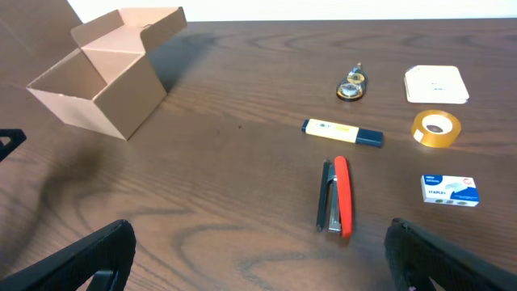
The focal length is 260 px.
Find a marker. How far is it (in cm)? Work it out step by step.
Location: (327, 129)
Opposite edges: (303, 125), (382, 140)
Size in the image = √((382 - 303)² + (140 - 125)²) = 80 px
Real size ≈ 11.5 cm
Depth = focal length · real size / size in the image = 260 · 11.5 / 80 = 37.4 cm
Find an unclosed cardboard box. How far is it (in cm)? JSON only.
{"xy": [105, 94], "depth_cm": 42.5}
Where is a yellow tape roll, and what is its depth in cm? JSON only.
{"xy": [437, 126], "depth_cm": 35.7}
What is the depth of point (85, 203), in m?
0.413
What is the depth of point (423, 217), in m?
0.302
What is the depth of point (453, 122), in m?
0.353
